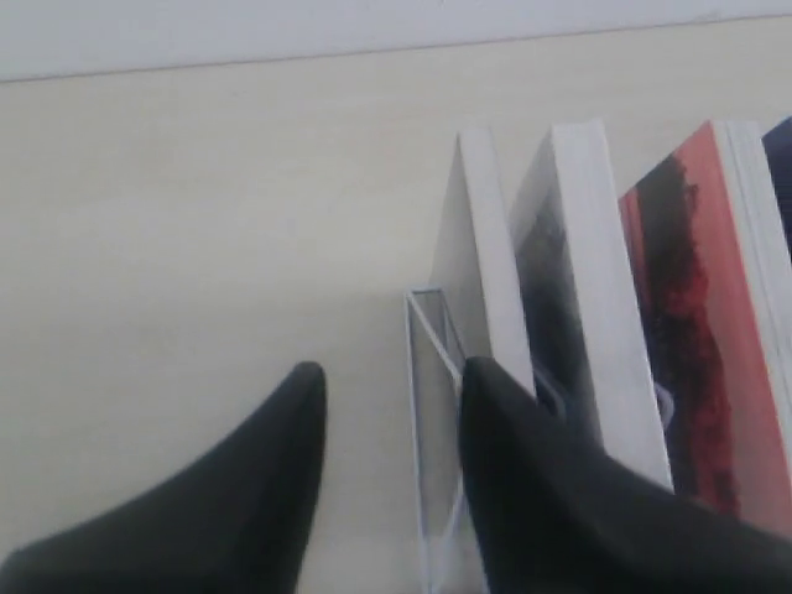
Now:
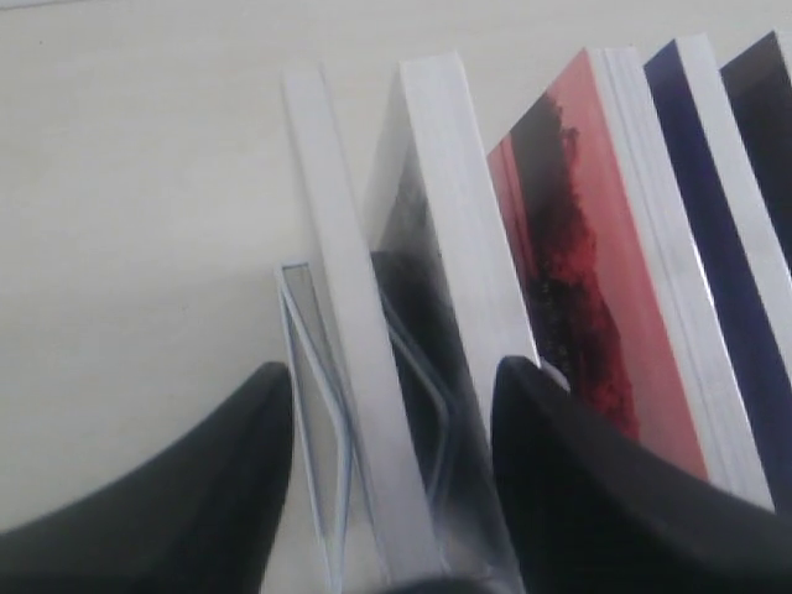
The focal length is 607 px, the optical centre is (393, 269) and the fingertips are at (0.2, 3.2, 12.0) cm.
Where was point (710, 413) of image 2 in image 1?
out of view
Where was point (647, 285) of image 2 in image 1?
[752, 321]
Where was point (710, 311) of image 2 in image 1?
out of view
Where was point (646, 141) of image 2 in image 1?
[760, 201]
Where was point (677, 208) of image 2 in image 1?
[783, 258]
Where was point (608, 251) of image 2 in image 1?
[718, 291]
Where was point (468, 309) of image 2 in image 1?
[594, 326]
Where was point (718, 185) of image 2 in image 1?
out of view
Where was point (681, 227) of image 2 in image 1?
[786, 275]
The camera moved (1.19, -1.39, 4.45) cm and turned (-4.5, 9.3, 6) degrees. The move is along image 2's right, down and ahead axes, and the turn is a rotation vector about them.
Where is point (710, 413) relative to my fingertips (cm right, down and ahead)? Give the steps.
In image 1: out of view, so can't triangulate
Estimated depth ≈ 15.5 cm
Right of the camera = (x − centre x) × depth / focal length = (710 − 393) × 15.5 / 607 = 8.1 cm
Down from the camera = (y − centre y) × depth / focal length = (413 − 269) × 15.5 / 607 = 3.7 cm
Offset = (right, down, depth) − fingertips = (8.1, 3.7, 15.5) − (0.2, 3.2, 12.0) = (7.9, 0.5, 3.5) cm
Between the fingers? no
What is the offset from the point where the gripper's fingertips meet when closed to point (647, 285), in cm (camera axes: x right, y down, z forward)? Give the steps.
In image 1: (752, 321)
Lens distortion: small
Without the rotation = (752, 321) rotated by (4.5, -9.3, -6) degrees = (630, 241)
Shift in y = 241 − 285 = -44 px
Pixels from centre = 241 − 269 = -28 px
Depth = (focal length × move down − pixels from centre × move ahead) / shift = (607 × (-1.39) − (-28) × 4.45) / (-44) = (-843.73 − (-124.6)) / (-44) = -719.13 / (-44) = 16.3 cm
Right of the camera = (x − centre x) × depth / focal length = (647 − 393) × 16.3 / 607 = 6.8 cm
Down from the camera = (y − centre y) × depth / focal length = (285 − 269) × 16.3 / 607 = 0.4 cm
Offset = (right, down, depth) − fingertips = (6.8, 0.4, 16.3) − (0.2, 3.2, 12.0) = (6.6, -2.8, 4.3) cm
Between the fingers? no
